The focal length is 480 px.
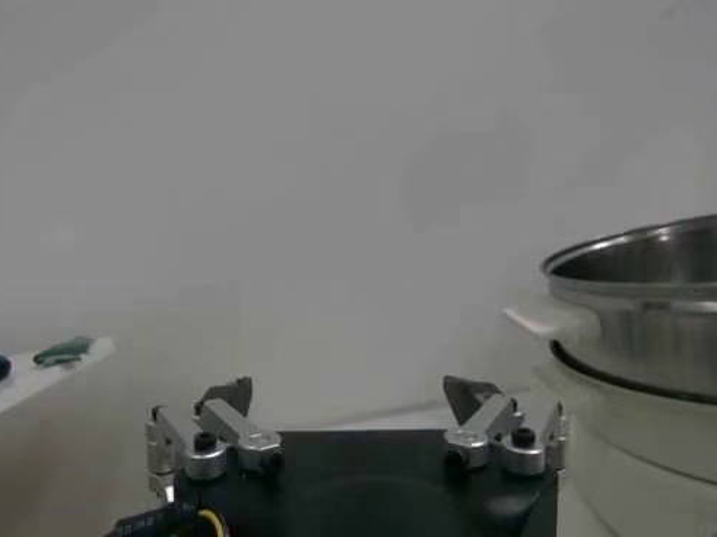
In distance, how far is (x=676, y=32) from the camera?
0.647m

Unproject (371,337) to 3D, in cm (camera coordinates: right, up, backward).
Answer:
(1.7, -9.9, -68.8)

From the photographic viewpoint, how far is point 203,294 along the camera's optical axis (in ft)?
2.156

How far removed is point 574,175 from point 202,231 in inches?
20.10

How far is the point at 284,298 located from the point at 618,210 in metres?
0.474

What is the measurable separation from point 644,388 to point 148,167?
59.5 centimetres

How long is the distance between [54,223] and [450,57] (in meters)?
0.575

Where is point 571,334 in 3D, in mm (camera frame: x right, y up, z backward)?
(150, -47, -349)

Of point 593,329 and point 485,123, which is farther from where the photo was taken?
point 485,123

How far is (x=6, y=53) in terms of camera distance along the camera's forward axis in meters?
0.587

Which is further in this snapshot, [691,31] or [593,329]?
[691,31]

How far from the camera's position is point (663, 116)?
0.660 metres

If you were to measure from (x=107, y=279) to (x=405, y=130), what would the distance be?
456 mm

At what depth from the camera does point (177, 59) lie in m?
0.607

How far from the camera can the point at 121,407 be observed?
2.220 ft

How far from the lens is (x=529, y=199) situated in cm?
67.1

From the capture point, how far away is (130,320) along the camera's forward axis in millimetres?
654

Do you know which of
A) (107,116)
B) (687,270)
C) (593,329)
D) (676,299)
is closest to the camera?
(676,299)

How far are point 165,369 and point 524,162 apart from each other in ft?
1.898

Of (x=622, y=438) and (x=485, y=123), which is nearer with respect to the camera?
(x=622, y=438)

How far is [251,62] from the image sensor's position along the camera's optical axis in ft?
2.021

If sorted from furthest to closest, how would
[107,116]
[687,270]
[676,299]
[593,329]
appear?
[107,116] → [687,270] → [593,329] → [676,299]

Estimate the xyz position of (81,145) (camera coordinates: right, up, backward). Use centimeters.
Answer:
(-37.0, 16.4, -61.2)
